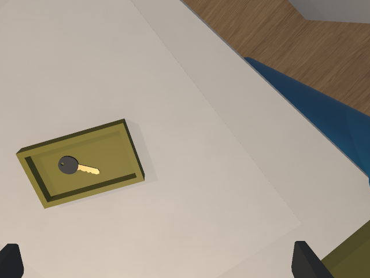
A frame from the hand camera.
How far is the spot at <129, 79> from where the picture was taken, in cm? Around 35.8 cm.
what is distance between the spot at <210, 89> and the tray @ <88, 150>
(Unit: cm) Close to 16.2 cm.
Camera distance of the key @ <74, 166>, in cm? The depth is 38.5 cm.
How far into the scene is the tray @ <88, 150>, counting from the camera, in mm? About 382 mm from the camera.
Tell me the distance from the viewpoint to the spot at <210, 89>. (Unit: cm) 37.0 cm, roughly.
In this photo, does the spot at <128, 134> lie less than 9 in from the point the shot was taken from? no
